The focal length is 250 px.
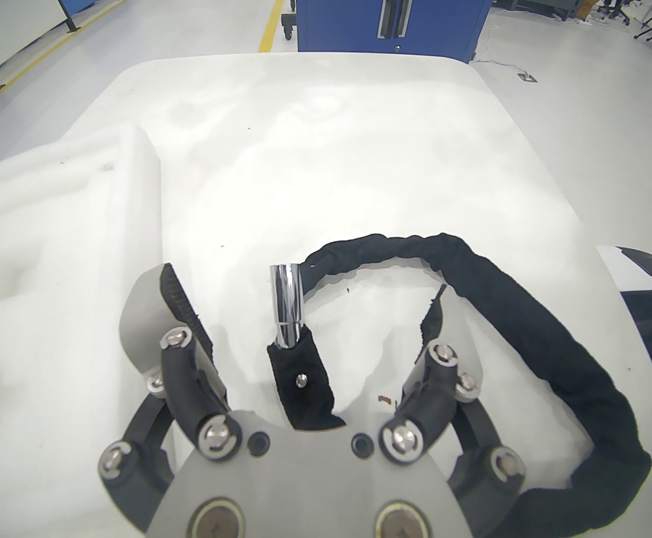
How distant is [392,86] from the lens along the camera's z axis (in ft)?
1.127

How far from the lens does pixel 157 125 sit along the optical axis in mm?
302

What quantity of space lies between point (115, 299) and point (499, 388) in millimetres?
246

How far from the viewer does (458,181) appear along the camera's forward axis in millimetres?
243

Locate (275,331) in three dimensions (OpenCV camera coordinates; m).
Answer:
(-0.026, 0.040, 0.170)

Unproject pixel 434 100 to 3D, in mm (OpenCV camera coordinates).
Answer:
(170, -241, 325)

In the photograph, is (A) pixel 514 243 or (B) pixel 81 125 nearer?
(A) pixel 514 243

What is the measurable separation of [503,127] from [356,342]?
1.123ft

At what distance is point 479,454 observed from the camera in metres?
0.064

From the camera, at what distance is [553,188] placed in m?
0.239

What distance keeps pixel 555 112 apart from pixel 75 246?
2.529 meters

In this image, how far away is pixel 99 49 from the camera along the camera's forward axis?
2.029 m

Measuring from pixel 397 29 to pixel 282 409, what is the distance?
43.97 inches

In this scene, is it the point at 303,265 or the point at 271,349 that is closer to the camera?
the point at 271,349

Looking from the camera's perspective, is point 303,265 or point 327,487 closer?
point 327,487

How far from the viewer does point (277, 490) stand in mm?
51

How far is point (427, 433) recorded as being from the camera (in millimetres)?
63

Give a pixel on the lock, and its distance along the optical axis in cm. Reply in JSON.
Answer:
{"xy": [504, 296], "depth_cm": 15.4}
